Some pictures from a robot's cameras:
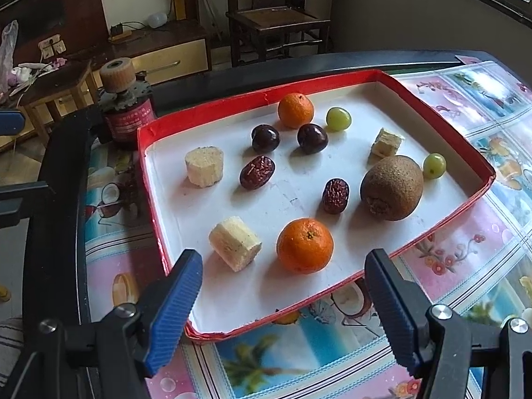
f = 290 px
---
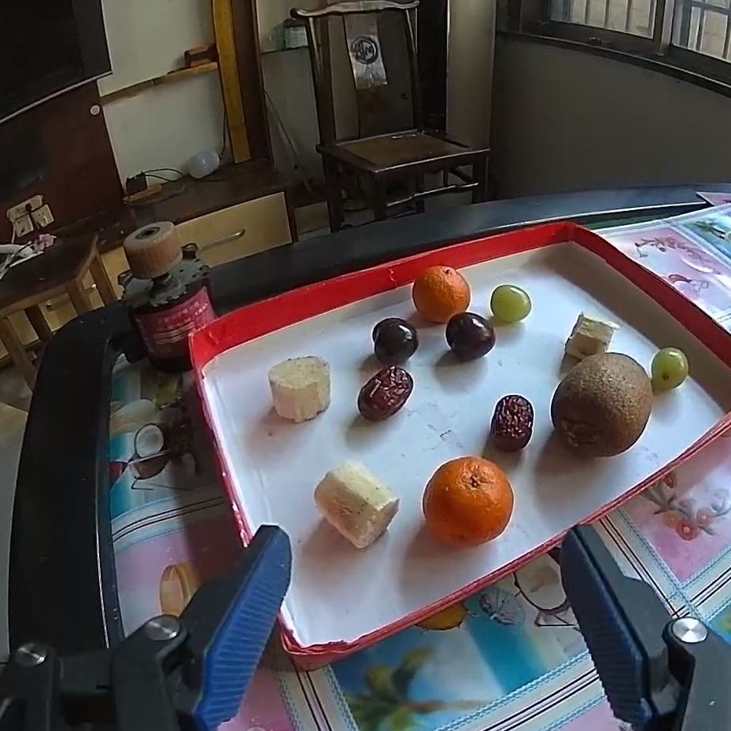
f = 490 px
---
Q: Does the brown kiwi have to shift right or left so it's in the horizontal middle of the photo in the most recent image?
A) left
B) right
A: A
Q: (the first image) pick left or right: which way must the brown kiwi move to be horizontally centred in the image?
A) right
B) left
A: B
